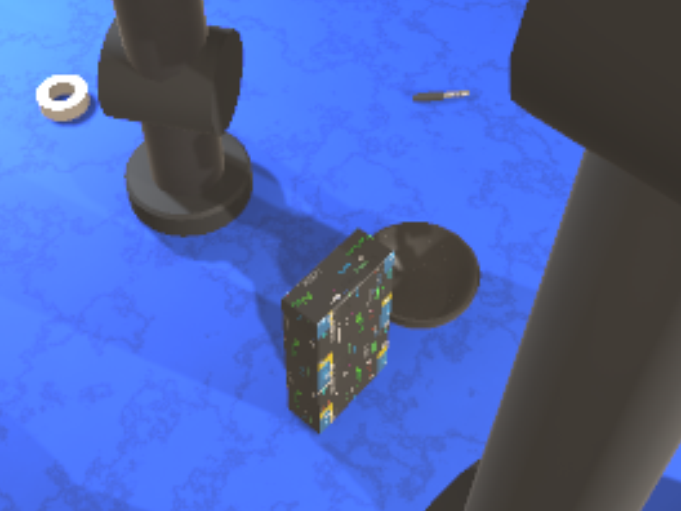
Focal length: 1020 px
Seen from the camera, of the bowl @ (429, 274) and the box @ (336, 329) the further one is the bowl.
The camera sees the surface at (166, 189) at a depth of 100 cm.
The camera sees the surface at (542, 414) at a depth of 44 cm.
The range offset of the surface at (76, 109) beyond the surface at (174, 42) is 27 cm.
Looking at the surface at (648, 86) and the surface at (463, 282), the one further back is the surface at (463, 282).
